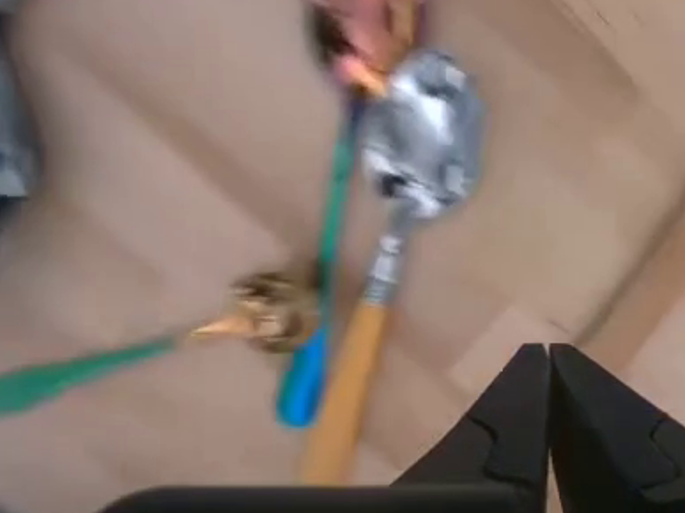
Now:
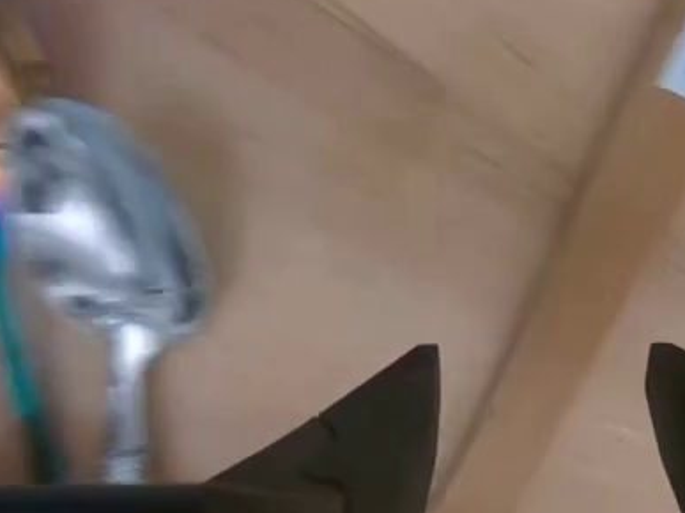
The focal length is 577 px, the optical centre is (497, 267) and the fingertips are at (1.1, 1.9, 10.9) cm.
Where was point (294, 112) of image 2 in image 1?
[547, 90]
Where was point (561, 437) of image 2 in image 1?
[657, 335]
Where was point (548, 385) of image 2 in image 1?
[657, 296]
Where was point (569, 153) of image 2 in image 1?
out of view
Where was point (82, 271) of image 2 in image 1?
[411, 157]
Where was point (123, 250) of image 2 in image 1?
[448, 148]
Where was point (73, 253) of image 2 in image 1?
[415, 144]
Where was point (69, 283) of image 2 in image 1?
[396, 164]
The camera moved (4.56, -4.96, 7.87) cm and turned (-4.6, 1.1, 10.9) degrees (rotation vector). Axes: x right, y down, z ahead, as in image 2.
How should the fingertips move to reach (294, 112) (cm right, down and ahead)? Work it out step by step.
In image 1: (547, 90)
Lens distortion: small
Without the rotation = (547, 90) rotated by (4.6, -1.1, -10.9) degrees = (497, 33)
Disparity in x = 497 - 294 = 203 px
Pixels from centre = 497 - 497 = 0 px
Depth = (focal length * move right - pixels from centre * move ahead) / disparity = (577 * 4.56 - 0 * 7.87) / 203 = (2631.12 - 0) / 203 = 2631.12 / 203 = 13.0 cm
Right of the camera = (x - centre x) * depth / focal length = (294 - 497) * 13.0 / 577 = -4.6 cm
Down from the camera = (y - centre y) * depth / focal length = (112 - 267) * 13.0 / 577 = -3.5 cm
Offset = (right, down, depth) - fingertips = (-4.6, -3.5, 13.0) - (1.1, 1.9, 10.9) = (-5.7, -5.4, 2.1) cm
Is that point where the fingertips would close? no
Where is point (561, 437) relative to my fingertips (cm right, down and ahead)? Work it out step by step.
In image 1: (657, 335)
Lens distortion: small
Without the rotation = (657, 335) rotated by (4.6, -1.1, -10.9) degrees = (650, 258)
Disparity in y = 258 - 437 = -179 px
Pixels from centre = 258 - 267 = -9 px
Depth = (focal length * move down - pixels from centre * move ahead) / disparity = (577 * (-4.96) - (-9) * 7.87) / (-179) = (-2861.92 - (-70.83)) / (-179) = -2791.09 / (-179) = 15.6 cm
Right of the camera = (x - centre x) * depth / focal length = (561 - 497) * 15.6 / 577 = 1.7 cm
Down from the camera = (y - centre y) * depth / focal length = (437 - 267) * 15.6 / 577 = 4.6 cm
Offset = (right, down, depth) - fingertips = (1.7, 4.6, 15.6) - (1.1, 1.9, 10.9) = (0.6, 2.7, 4.7) cm
Is that point where the fingertips would close? no
